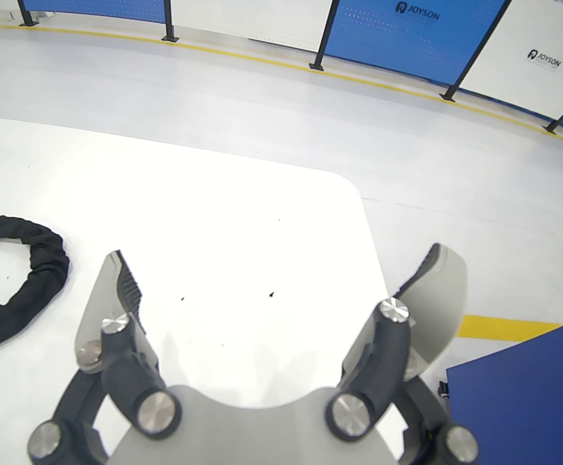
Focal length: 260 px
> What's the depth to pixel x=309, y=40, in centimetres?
240.0 centimetres
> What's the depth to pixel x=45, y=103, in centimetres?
141.7 centimetres
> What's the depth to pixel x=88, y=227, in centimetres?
27.8 centimetres
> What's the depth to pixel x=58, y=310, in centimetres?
21.5 centimetres
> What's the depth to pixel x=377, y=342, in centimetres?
8.0 centimetres
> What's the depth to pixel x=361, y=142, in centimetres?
181.1 centimetres
